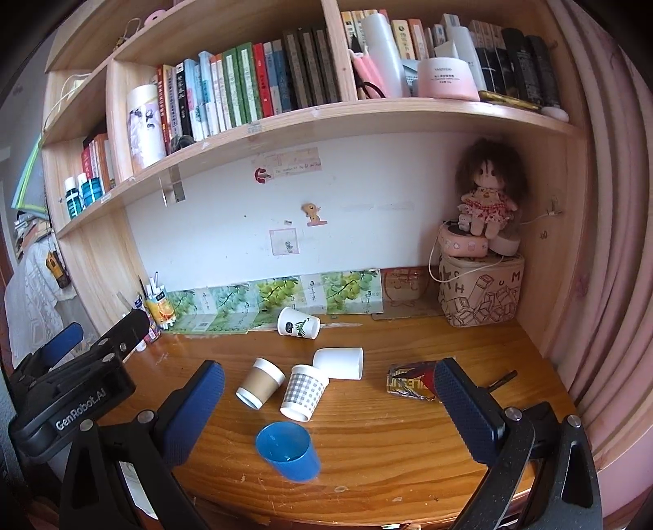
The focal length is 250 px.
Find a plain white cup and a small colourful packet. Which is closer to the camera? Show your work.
Plain white cup: pixel (338, 362), depth ≈ 45.1 cm
Small colourful packet: pixel (410, 381), depth ≈ 37.3 cm
Depths: 37.3 < 45.1
Answer: small colourful packet
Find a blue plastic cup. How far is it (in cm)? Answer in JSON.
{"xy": [288, 449], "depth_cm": 31.4}
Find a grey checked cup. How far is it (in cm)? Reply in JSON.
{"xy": [304, 392], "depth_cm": 39.0}
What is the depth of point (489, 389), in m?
0.361
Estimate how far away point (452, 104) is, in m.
0.208
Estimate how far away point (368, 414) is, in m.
0.391
